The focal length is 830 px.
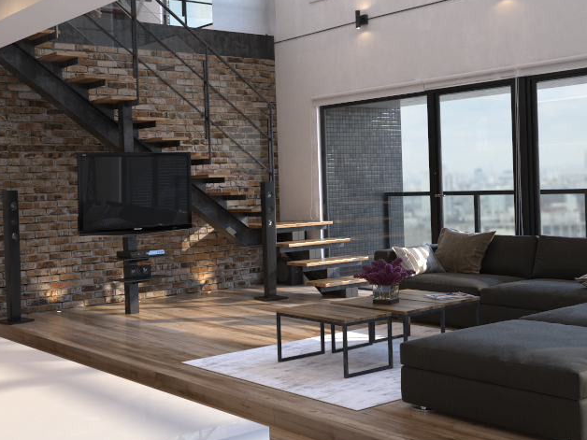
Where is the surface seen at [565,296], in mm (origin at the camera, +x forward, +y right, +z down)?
(5875, 1857, 524)

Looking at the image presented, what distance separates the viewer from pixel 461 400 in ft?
13.3

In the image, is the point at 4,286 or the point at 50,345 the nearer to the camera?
the point at 50,345

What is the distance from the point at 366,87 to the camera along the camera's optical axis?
879 cm

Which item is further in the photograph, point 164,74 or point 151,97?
point 151,97

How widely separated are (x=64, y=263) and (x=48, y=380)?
6284 millimetres

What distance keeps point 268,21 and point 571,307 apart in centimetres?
578

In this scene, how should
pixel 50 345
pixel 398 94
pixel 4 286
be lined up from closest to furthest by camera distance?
pixel 50 345
pixel 4 286
pixel 398 94

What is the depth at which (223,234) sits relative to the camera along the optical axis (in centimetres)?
891

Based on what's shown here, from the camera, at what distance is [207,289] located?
30.5ft

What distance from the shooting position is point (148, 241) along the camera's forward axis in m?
8.76

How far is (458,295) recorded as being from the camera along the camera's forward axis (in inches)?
230

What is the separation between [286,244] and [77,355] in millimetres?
2965

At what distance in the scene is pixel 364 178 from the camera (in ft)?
29.5

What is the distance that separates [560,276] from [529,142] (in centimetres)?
139

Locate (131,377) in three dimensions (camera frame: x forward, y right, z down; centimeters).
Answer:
(555, -109, 106)

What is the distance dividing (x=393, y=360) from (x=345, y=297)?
297 cm

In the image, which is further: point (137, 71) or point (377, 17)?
point (377, 17)

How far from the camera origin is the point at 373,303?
562cm

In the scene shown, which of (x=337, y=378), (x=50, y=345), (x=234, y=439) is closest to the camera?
(x=234, y=439)

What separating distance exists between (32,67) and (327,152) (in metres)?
3.48

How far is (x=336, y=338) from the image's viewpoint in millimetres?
6274

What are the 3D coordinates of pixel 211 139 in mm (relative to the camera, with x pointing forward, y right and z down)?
(8110, -806, -792)
